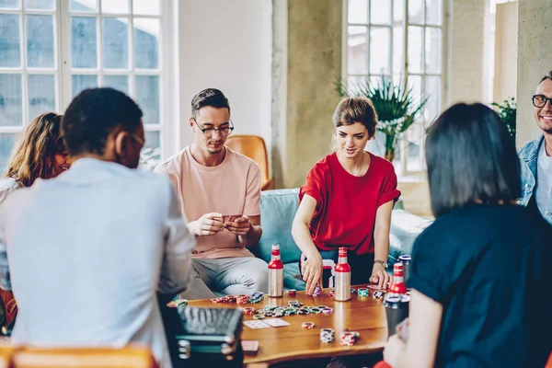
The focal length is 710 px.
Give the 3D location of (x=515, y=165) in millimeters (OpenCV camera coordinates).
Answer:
(627, -49, 1855)

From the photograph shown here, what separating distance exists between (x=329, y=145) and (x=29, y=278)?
15.5 ft

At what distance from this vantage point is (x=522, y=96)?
443cm

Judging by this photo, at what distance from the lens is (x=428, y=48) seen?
7.39 meters

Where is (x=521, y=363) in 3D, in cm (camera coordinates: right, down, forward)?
(63, 46, 182)

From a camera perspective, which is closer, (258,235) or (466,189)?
(466,189)

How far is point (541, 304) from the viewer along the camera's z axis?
5.98 ft

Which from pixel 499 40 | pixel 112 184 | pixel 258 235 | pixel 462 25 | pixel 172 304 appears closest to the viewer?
pixel 112 184

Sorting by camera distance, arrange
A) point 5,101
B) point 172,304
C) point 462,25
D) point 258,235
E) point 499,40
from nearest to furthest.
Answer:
point 172,304, point 258,235, point 5,101, point 462,25, point 499,40

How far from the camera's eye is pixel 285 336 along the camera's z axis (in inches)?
98.2

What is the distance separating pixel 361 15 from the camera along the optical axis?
700 cm

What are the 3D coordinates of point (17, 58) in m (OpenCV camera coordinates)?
(-2.22, -1.08, 6.07)

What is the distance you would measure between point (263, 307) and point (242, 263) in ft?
2.82

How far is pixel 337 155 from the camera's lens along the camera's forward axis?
11.9ft

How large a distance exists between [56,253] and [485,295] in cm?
105

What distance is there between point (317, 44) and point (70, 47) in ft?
7.11

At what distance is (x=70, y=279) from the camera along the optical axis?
170 centimetres

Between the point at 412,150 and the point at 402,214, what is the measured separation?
9.59 feet

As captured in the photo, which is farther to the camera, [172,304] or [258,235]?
[258,235]

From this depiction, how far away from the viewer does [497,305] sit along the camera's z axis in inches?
69.6

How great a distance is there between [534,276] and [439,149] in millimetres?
399

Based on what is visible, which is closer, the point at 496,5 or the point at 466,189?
the point at 466,189

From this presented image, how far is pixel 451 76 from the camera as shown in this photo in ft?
24.5
